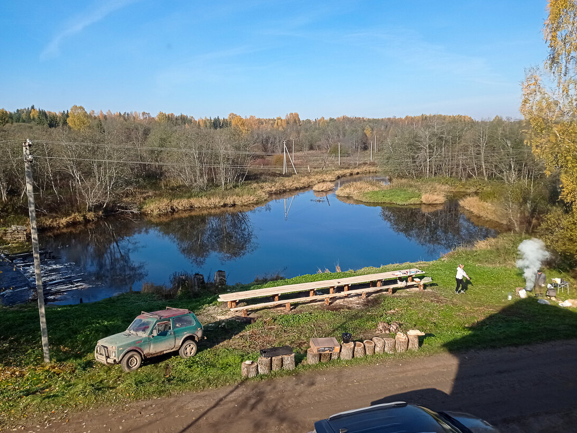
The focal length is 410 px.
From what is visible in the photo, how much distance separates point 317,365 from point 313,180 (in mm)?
59998

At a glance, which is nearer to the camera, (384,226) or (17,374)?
(17,374)

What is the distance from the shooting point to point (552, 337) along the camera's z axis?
1275 cm

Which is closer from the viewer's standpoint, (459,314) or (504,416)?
(504,416)

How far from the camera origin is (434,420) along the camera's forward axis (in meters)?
6.32

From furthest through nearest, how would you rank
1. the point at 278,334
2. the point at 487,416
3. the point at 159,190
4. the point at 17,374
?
the point at 159,190, the point at 278,334, the point at 17,374, the point at 487,416

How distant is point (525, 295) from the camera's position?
16.6 m

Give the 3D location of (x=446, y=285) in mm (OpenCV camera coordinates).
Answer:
(7366, 3197, 18900)

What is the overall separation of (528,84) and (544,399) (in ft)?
45.6

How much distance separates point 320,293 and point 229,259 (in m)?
13.0

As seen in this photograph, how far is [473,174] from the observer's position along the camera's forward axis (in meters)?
60.1

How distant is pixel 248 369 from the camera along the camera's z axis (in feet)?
35.2

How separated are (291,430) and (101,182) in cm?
4013

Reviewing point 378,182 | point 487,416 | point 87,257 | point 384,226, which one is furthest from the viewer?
point 378,182

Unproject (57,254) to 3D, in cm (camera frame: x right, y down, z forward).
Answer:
(-1760, 286, 3085)

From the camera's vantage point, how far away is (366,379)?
10.5 meters

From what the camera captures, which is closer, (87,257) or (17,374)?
(17,374)

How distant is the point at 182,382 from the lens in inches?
414

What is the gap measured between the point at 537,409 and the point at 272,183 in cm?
5444

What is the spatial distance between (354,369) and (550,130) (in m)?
13.6

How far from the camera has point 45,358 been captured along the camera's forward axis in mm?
11723

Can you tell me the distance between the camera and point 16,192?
4186 cm

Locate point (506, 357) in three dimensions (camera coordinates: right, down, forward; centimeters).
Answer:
(625, 403, 1165)
